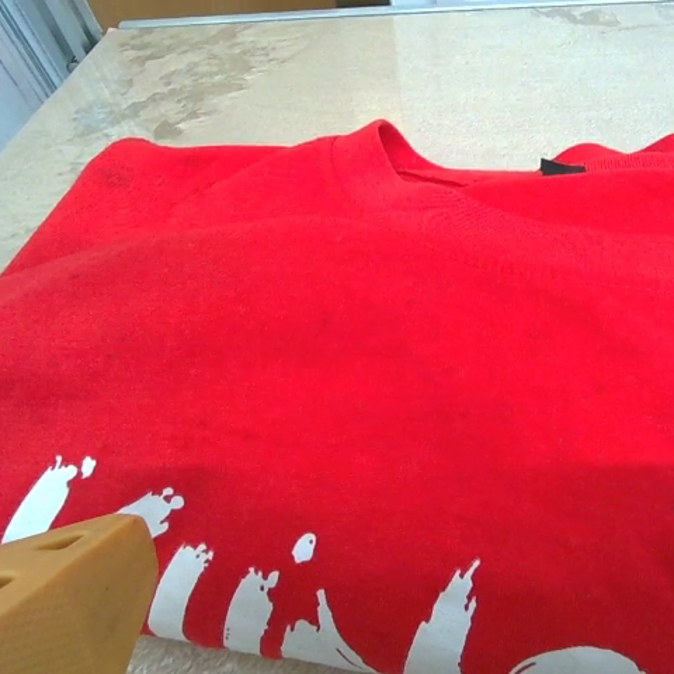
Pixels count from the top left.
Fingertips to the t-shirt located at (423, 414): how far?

3 centimeters

